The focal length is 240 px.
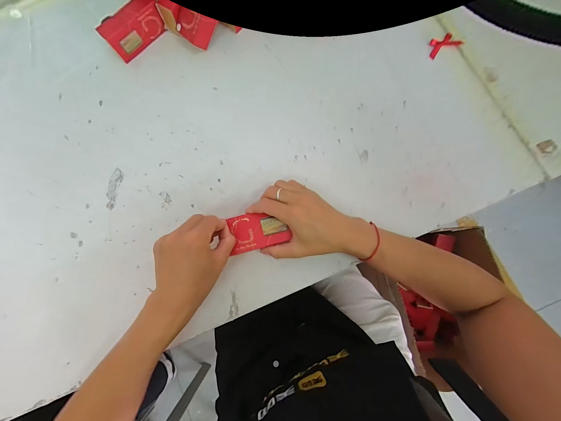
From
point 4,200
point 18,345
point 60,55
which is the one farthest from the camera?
point 60,55

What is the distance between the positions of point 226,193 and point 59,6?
510mm

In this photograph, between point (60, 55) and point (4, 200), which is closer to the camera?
point (4, 200)

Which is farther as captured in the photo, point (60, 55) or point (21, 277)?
point (60, 55)

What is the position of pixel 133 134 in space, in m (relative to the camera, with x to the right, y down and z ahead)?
(-0.244, -0.126, 0.396)

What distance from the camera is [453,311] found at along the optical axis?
0.31 m

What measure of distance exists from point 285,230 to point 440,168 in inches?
10.12

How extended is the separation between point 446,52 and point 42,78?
0.69 meters

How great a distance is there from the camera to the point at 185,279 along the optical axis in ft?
0.82

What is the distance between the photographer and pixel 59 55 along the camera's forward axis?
43.1 cm

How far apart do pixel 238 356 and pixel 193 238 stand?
0.36 metres

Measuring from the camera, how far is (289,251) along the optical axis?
309mm

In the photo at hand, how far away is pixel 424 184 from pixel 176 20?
48.0cm

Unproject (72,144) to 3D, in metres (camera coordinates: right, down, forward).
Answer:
(-0.345, -0.109, 0.395)

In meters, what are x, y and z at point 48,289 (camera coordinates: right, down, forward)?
(-0.347, 0.118, 0.356)

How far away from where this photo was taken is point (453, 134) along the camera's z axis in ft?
1.20

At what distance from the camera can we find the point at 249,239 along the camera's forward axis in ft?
1.05

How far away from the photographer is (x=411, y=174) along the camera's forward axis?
362mm

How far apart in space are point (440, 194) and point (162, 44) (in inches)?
20.99

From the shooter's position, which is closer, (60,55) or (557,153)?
(557,153)

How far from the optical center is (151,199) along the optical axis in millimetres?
372

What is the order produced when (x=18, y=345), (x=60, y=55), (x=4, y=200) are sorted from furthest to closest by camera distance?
(x=60, y=55) → (x=4, y=200) → (x=18, y=345)

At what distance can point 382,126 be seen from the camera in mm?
379
